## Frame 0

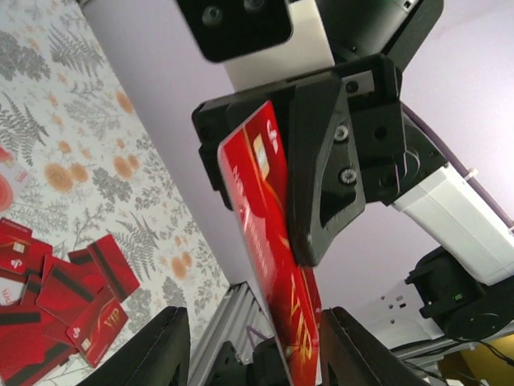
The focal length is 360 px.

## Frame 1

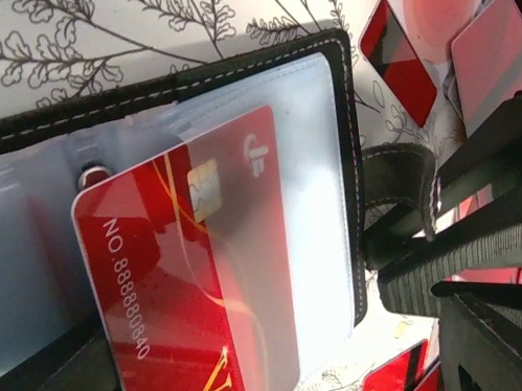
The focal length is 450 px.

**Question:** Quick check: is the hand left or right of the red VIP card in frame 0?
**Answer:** right

